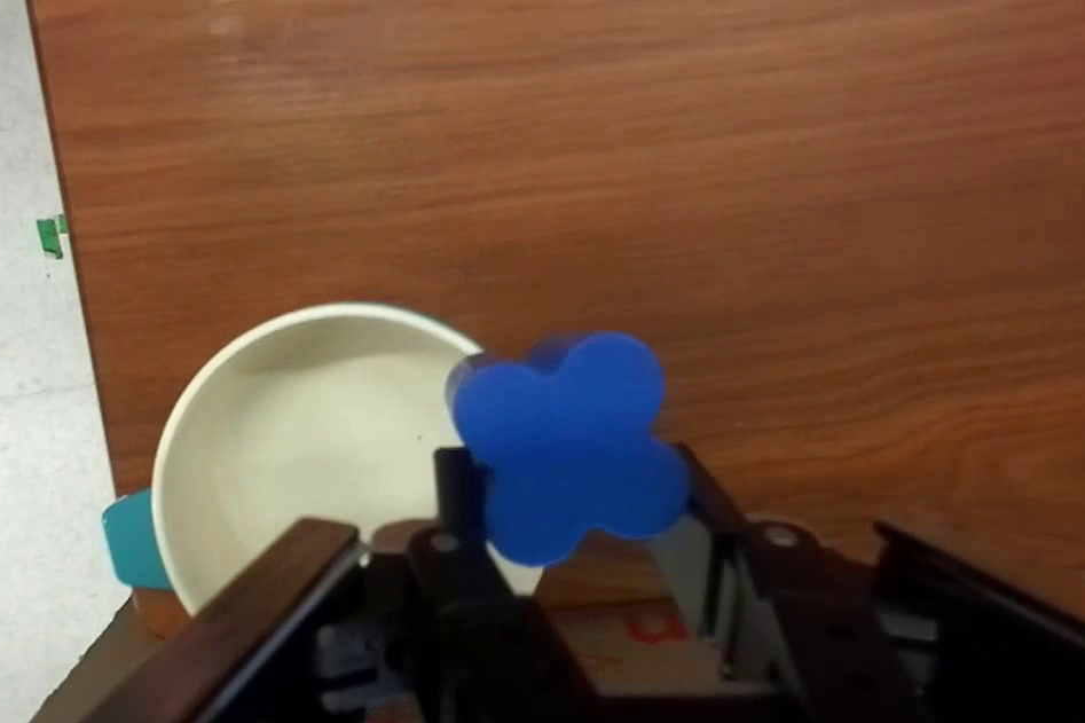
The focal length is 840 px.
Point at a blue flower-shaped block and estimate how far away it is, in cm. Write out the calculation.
Location: (556, 410)
Edges: (486, 467), (653, 421)
Apparent size = √((653 - 486)² + (467 - 421)²) = 173 px
Physical size ≈ 3.3 cm
Distance from the camera = focal length × physical size / apparent size = 840 × 3.3 / 173 = 16.0 cm
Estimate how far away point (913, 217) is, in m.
0.304
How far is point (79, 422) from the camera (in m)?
1.114
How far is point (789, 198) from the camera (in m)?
0.304
